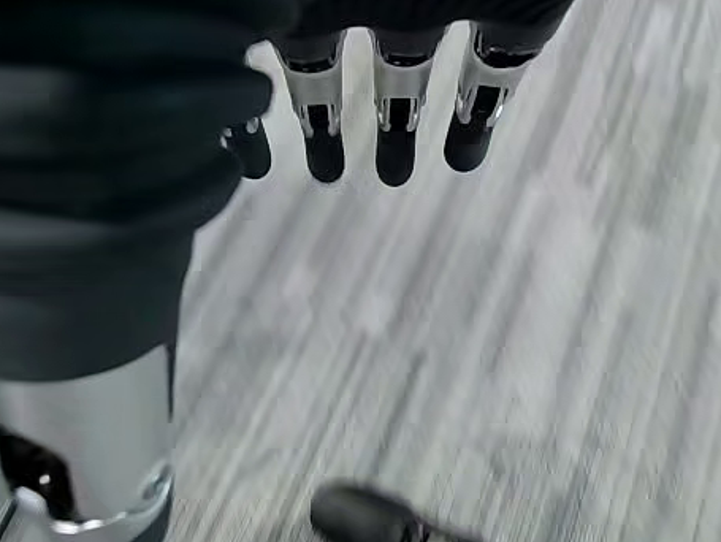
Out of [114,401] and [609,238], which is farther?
[609,238]

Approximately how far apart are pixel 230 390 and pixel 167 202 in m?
0.532

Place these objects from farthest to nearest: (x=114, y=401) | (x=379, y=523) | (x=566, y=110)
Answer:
(x=566, y=110), (x=379, y=523), (x=114, y=401)

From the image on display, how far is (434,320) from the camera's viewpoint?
565 mm

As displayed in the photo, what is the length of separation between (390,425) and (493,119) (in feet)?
1.376

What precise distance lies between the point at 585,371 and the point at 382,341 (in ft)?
0.715

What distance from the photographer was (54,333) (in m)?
0.060

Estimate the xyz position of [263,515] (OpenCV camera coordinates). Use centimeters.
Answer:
(-10.0, 25.4, 50.7)

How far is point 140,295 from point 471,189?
591 millimetres

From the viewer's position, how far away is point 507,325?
55.7 centimetres

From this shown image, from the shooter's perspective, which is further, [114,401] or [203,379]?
[203,379]

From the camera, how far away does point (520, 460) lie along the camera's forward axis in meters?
0.505

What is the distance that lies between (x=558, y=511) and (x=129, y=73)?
1.803 ft

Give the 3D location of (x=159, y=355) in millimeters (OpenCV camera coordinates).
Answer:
(-30, 13, 75)

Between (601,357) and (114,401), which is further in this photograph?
(601,357)

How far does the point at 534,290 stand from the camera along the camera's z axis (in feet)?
1.866

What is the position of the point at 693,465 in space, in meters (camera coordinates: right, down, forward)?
(0.328, 0.192, 0.492)

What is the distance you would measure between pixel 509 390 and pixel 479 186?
9.84 inches

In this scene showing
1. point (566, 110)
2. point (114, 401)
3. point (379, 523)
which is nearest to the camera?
point (114, 401)

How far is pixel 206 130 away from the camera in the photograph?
62mm

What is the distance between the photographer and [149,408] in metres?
0.074

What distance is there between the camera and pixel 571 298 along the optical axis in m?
0.562

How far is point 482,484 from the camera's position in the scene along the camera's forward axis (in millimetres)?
499
